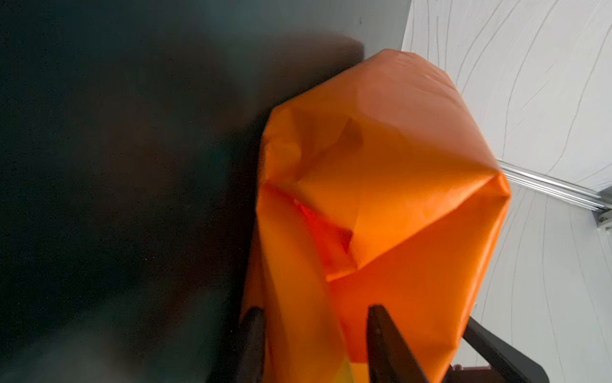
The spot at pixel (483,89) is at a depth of 639 mm.
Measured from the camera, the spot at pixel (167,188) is 74 mm away.
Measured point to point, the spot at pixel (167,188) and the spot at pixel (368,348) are 71 mm apart.
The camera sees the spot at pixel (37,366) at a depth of 59 mm.
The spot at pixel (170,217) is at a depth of 79 mm.
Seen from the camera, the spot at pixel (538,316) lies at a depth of 714 mm.
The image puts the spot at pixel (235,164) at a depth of 101 mm.
